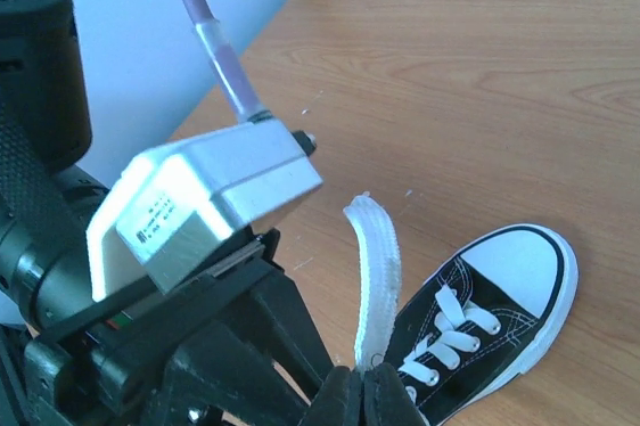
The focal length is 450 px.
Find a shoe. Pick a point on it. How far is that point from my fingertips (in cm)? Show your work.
Where the fingertips would meet: pixel (361, 387), depth: about 9.5 cm
Shoe: pixel (482, 321), depth: about 26.9 cm
Ahead = object depth - fingertip depth = 26.9 - 9.5 = 17.4 cm
Right of the fingertips: about 7.4 cm
Down from the fingertips: about 2.2 cm
Total distance = sqrt(ahead^2 + right^2 + down^2) = sqrt(17.4^2 + 7.4^2 + 2.2^2) = 19.0 cm
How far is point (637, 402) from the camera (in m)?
0.26
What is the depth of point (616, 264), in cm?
29.9
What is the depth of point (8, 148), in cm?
14.5
